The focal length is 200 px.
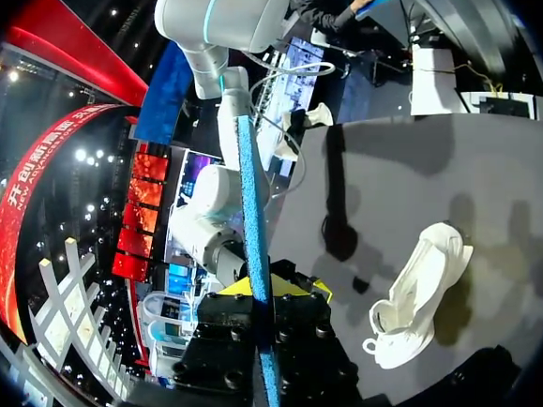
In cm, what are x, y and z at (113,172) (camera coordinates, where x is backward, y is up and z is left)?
(-462.7, 96.1, 487.8)

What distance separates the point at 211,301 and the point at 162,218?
21.435 ft

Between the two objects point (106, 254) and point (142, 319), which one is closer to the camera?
point (142, 319)

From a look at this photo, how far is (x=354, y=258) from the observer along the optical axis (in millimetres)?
478

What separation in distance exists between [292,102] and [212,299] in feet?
8.17

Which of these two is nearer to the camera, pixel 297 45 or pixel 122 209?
pixel 297 45

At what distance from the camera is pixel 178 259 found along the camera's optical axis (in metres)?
5.84

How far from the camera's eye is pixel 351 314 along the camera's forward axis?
42.2 centimetres

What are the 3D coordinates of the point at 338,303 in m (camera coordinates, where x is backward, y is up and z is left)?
(-0.480, -0.277, -0.184)

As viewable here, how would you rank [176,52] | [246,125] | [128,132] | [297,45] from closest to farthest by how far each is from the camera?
[246,125], [176,52], [297,45], [128,132]

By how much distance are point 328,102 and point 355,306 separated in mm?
2404

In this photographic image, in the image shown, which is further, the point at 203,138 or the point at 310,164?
the point at 203,138

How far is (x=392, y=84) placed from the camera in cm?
124.8

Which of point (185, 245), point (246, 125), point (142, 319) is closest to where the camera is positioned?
point (246, 125)

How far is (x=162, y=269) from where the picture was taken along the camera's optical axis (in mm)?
5783

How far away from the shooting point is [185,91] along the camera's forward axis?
184.4cm

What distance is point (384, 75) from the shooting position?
1325mm

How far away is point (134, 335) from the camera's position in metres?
5.19

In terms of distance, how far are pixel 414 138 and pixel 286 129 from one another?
4.825 feet

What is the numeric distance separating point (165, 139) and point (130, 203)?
466.3cm

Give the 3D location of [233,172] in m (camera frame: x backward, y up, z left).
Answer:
(-0.394, 0.063, 0.076)

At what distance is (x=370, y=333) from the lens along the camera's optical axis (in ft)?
1.13

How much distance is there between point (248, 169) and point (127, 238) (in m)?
7.14
